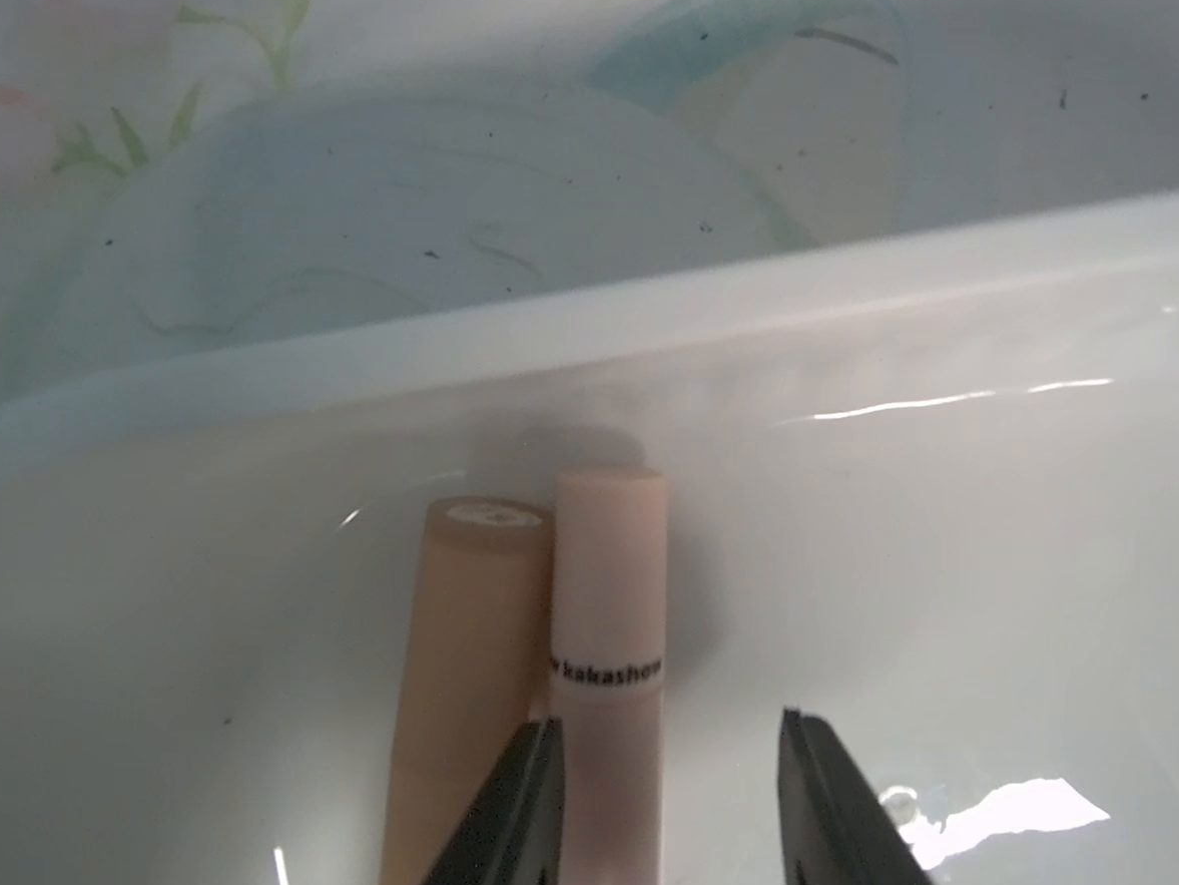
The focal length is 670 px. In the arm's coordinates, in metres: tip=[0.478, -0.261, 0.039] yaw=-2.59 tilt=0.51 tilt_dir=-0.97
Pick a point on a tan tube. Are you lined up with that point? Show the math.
Tan tube: at (474, 643)
Where the gripper would land: (672, 694)
Gap right in the picture ~ -0.030 m
Gap up in the picture ~ 0.008 m
Picture right, in the arm's axes = (cos(yaw), sin(yaw)) = (cos(-2.59), sin(-2.59)) = (-0.852, -0.524)
Picture up, in the arm's axes = (-sin(yaw), cos(yaw)) = (0.524, -0.852)
Move = gap right * picture right + gap up * picture up = -0.030 * (-0.852, -0.524) + 0.008 * (0.524, -0.852) = (0.030, 0.009) m
Target = tip + move = (0.478, -0.261) + (0.030, 0.009) = (0.508, -0.252) m
Distance to move = sqrt(0.030**2 + 0.009**2) = 0.031 m
Lined up (within 0.02 m)? 0.031 >= 0.02, so no
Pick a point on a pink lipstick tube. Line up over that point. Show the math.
Pink lipstick tube: at (610, 598)
Where the gripper would land: (672, 694)
Gap right in the picture ~ -0.009 m
Gap up in the picture ~ 0.015 m
Picture right, in the arm's axes = (cos(yaw), sin(yaw)) = (cos(-2.59), sin(-2.59)) = (-0.852, -0.524)
Picture up, in the arm's axes = (-sin(yaw), cos(yaw)) = (0.524, -0.852)
Move = gap right * picture right + gap up * picture up = -0.009 * (-0.852, -0.524) + 0.015 * (0.524, -0.852) = (0.016, -0.008) m
Target = tip + move = (0.478, -0.261) + (0.016, -0.008) = (0.494, -0.269) m
Distance to move = sqrt(0.016**2 + (-0.008)**2) = 0.018 m
Lined up to begin with (within 0.02 m)? 0.018 < 0.02, so yes
